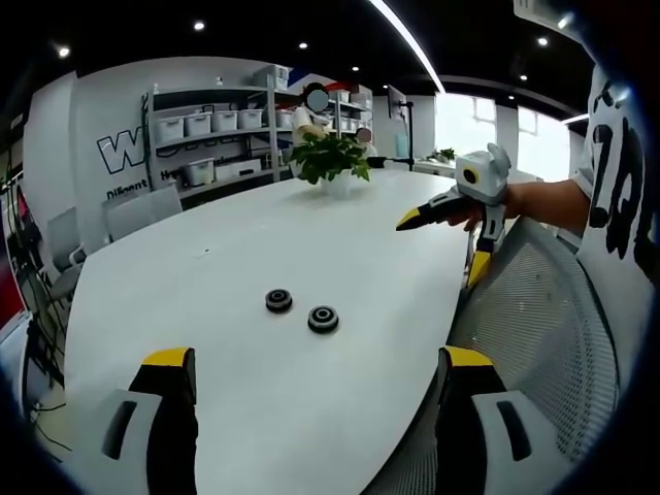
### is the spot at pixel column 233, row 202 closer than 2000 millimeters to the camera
Yes.

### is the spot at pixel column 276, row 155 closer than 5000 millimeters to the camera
Yes.

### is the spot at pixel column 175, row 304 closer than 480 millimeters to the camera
Yes.

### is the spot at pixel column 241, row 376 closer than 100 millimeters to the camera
No.

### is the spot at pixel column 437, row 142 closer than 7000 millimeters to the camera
Yes.

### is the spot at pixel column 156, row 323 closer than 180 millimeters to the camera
No.

